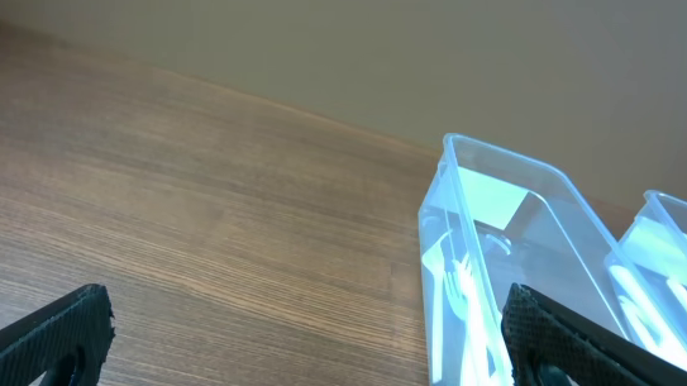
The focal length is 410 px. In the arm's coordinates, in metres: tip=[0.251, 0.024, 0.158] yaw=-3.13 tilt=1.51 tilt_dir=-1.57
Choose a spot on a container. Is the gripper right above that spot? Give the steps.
Container: at (513, 229)
Where the gripper would land: below the picture
Error right in the picture ≈ 0.283 m
Error up in the picture ≈ 0.300 m
Picture right, in the arm's axes = (cos(yaw), sin(yaw)) = (cos(-3.13), sin(-3.13)) = (-1.000, -0.012)
Picture up, in the arm's axes = (-sin(yaw), cos(yaw)) = (0.012, -1.000)
Move = error right × picture right + error up × picture up = 0.283 × (-1.000, -0.012) + 0.300 × (0.012, -1.000) = (-0.279, -0.303) m
Goal = tip + move = (0.251, 0.024) + (-0.279, -0.303) = (-0.028, -0.279) m
Length of the move = √((-0.279)² + (-0.303)²) = 0.412 m
Lined up (within 0.02 m)? 0.412 ≥ 0.02, so no
